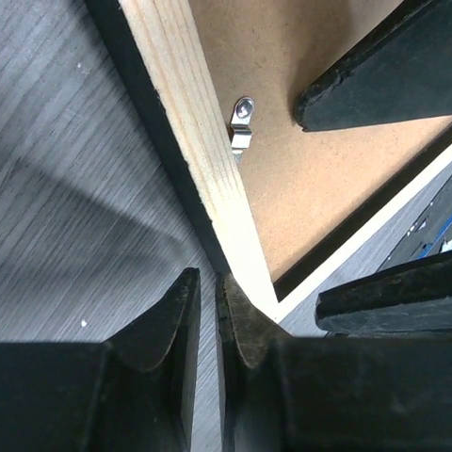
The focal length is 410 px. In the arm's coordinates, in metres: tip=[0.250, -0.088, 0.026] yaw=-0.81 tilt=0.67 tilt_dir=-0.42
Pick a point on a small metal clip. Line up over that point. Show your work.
Small metal clip: pixel (244, 105)
Going straight down, the gripper lands at: (181, 254)
Gap right in the image ≈ 0.017 m
Gap up in the image ≈ 0.060 m
Image right, in the arm's axes = (cos(yaw), sin(yaw)) = (cos(-0.81), sin(-0.81)) = (0.689, -0.724)
Image up, in the arm's axes = (-sin(yaw), cos(yaw)) = (0.724, 0.689)
Move = gap right × image right + gap up × image up = 0.017 × (0.689, -0.724) + 0.060 × (0.724, 0.689) = (0.055, 0.029) m
New position = tip + move = (0.250, -0.088) + (0.055, 0.029) = (0.305, -0.059) m
Length of the move = √(0.055² + 0.029²) = 0.062 m
Lined up to begin with (within 0.02 m)? 0.062 ≥ 0.02, so no
